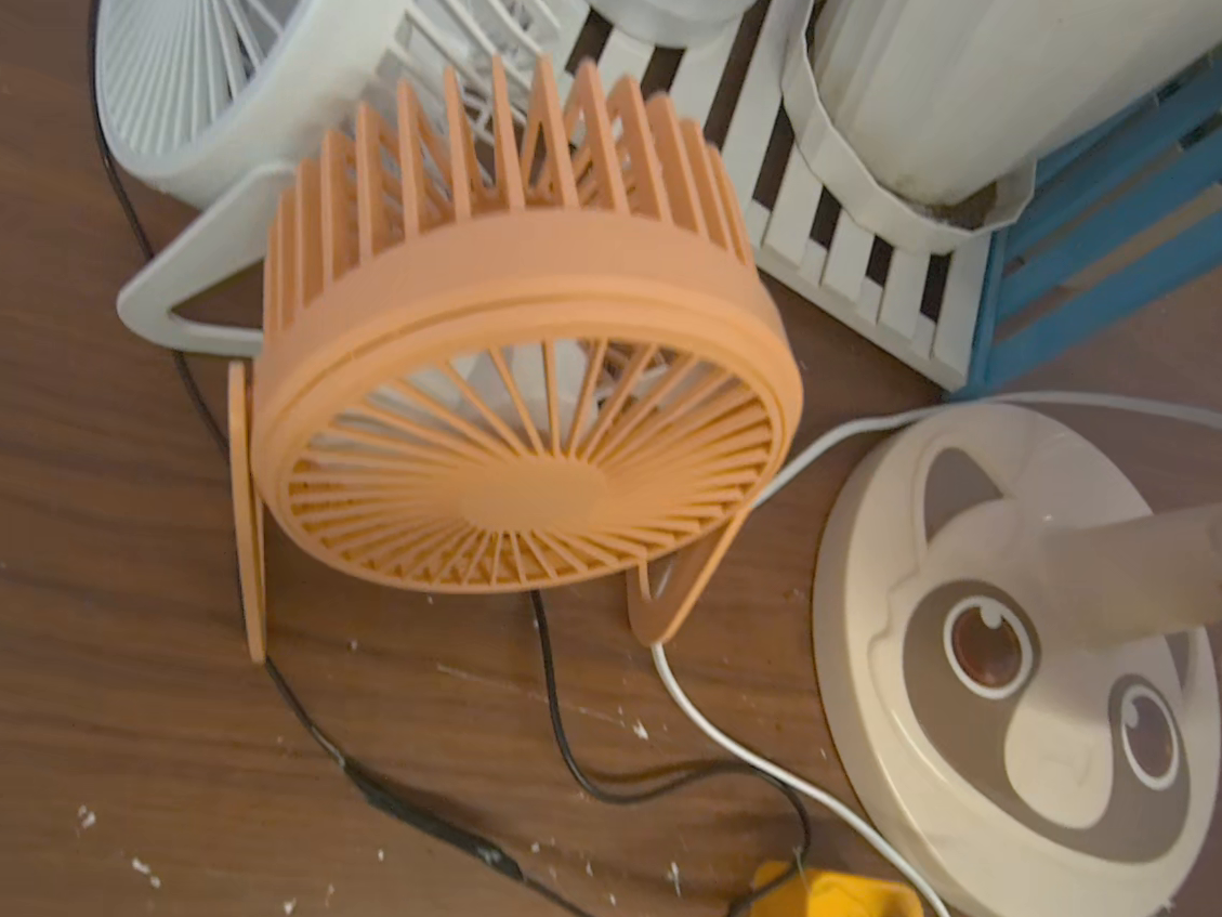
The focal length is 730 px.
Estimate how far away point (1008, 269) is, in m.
0.35
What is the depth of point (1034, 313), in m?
0.34
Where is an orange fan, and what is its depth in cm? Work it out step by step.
Position in the image: (524, 397)
Opposite edges: (246, 363), (787, 342)
Span in the image = √((787 - 246)² + (363 - 342)²) = 541 px
Real span ≈ 11.0 cm
Depth = focal length · real span / span in the image = 730 · 11.0 / 541 = 14.8 cm
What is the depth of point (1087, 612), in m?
0.31
